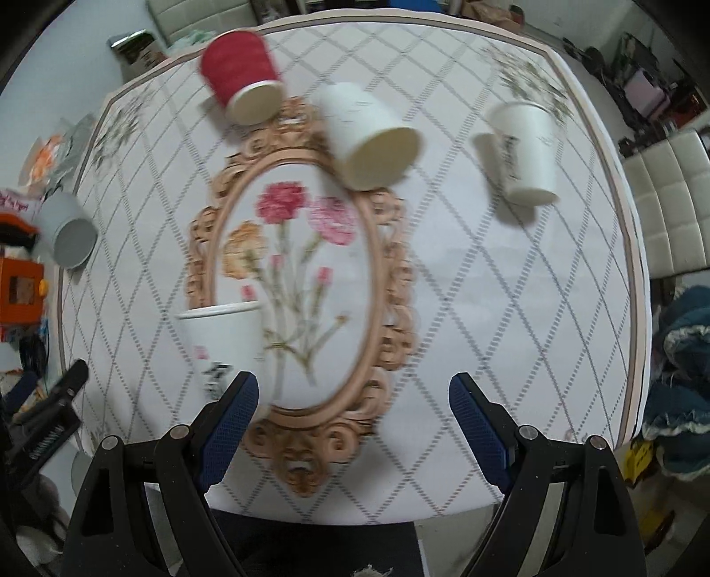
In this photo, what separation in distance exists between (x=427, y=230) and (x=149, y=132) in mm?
391

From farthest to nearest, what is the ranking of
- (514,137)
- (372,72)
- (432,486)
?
(372,72)
(432,486)
(514,137)

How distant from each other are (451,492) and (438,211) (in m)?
0.270

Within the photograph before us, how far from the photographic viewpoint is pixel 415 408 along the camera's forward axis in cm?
21.6

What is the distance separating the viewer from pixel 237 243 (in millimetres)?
231

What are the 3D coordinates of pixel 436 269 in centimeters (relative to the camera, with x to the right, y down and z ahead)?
(7.1, -2.7, 22.2)

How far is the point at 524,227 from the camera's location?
220mm

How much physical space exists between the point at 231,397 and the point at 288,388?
5.41 inches

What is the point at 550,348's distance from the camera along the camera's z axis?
213 mm

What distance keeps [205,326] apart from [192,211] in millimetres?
148

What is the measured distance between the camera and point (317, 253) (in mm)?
227

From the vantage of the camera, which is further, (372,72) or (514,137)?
(372,72)

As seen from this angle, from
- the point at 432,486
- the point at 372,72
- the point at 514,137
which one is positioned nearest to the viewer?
the point at 514,137

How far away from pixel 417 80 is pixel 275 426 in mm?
396

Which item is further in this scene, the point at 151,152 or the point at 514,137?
the point at 151,152

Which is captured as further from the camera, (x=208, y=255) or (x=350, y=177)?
(x=208, y=255)

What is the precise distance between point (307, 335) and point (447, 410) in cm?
13.7

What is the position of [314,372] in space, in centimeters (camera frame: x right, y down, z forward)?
(-3.2, 5.9, 22.1)

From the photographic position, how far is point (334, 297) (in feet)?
0.735

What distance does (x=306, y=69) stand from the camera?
24.0 centimetres

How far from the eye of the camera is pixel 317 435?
0.218 metres

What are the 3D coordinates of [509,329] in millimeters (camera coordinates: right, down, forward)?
(141, 25, 216)

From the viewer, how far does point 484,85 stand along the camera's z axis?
0.231 metres
